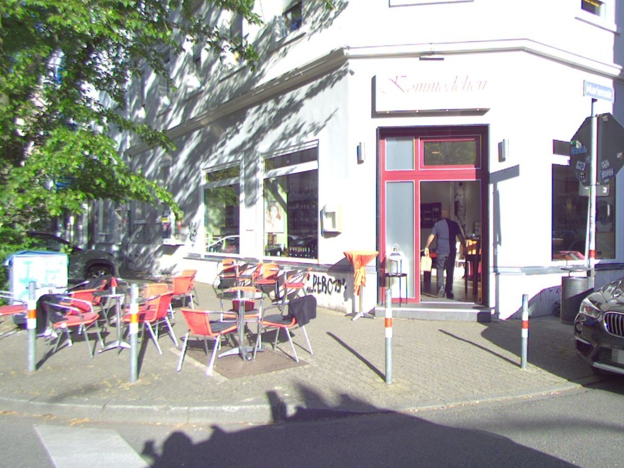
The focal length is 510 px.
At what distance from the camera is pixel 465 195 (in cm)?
1443

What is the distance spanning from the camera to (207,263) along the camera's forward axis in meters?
14.3

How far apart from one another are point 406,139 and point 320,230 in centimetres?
231

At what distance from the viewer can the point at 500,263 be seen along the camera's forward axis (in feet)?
27.7

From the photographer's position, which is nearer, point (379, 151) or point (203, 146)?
point (379, 151)

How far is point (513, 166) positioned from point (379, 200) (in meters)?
2.36

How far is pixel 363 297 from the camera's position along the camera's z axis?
8999 mm

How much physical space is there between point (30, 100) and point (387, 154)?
6.34 metres

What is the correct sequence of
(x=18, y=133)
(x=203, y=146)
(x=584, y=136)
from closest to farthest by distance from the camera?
(x=584, y=136) < (x=18, y=133) < (x=203, y=146)

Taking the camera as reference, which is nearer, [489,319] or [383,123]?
[489,319]

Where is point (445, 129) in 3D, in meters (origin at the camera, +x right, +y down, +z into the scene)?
(2.40, -1.81, 8.93)

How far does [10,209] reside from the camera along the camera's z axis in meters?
9.39

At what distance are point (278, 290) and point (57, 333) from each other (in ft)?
14.8

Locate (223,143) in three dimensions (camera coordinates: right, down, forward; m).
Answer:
(-2.24, -2.25, 13.51)

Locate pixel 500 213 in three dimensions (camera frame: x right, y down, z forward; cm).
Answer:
(323, -34, 844)

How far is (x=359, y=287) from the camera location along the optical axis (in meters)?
8.70

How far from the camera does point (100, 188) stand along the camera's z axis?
33.1 feet

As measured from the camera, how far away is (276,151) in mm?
11318

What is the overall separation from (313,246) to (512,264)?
3.86 metres

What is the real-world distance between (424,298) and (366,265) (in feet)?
4.95

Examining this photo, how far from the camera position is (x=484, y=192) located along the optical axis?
880 centimetres

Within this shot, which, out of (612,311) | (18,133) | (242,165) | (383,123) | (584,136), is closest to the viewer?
(612,311)
